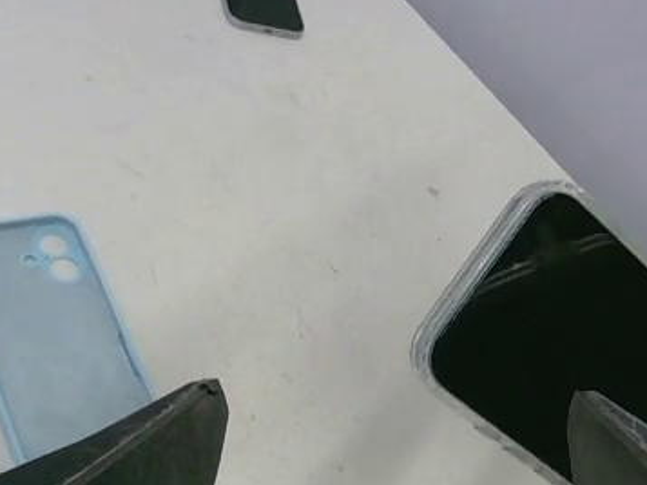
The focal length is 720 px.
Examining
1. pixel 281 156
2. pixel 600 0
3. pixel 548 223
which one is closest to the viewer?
pixel 548 223

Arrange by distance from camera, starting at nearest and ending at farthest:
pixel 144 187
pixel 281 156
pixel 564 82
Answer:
pixel 144 187 < pixel 281 156 < pixel 564 82

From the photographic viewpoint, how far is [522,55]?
2.493 feet

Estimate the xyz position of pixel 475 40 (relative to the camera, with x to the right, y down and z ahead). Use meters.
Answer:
(0.167, -0.218, 0.785)

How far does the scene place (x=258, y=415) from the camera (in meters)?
0.439

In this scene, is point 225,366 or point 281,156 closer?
point 225,366

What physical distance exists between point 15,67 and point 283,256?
0.698 ft

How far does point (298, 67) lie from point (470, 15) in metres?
0.248

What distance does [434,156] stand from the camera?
0.652m

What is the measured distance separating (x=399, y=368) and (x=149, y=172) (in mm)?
218

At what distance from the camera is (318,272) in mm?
522

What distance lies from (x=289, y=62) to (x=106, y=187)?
22.0 cm

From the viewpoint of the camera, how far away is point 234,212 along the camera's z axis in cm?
52.0

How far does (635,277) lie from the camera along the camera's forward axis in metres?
0.210

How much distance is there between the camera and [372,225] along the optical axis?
1.873ft

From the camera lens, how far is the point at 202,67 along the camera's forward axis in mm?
585

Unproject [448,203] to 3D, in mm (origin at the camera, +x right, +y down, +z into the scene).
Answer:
(110, -34, 625)

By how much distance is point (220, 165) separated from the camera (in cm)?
53.8

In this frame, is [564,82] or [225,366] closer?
[225,366]

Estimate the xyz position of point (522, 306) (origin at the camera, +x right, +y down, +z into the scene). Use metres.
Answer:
(0.058, 0.019, 0.203)

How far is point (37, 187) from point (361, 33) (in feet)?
1.178

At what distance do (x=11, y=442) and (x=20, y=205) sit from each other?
149 millimetres

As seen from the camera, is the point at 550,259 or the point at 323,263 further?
the point at 323,263
